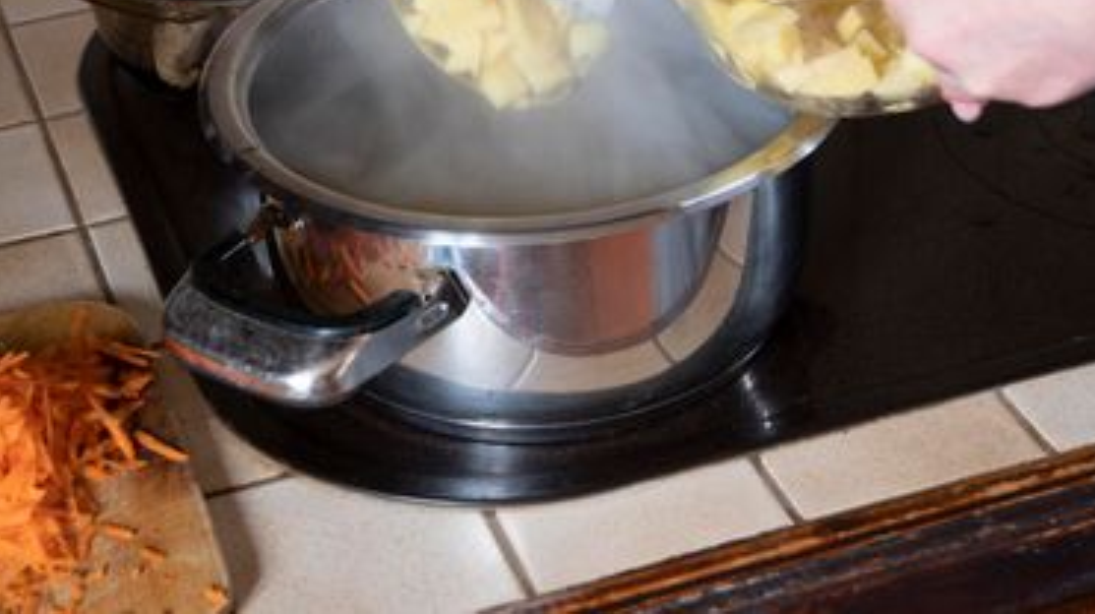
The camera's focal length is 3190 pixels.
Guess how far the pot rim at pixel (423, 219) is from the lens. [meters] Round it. Estimated at 1.20 m.
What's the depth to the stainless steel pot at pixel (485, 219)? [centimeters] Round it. Its depth is about 120 cm.
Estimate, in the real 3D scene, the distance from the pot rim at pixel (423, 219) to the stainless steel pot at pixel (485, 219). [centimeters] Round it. Best guess: 2 cm.
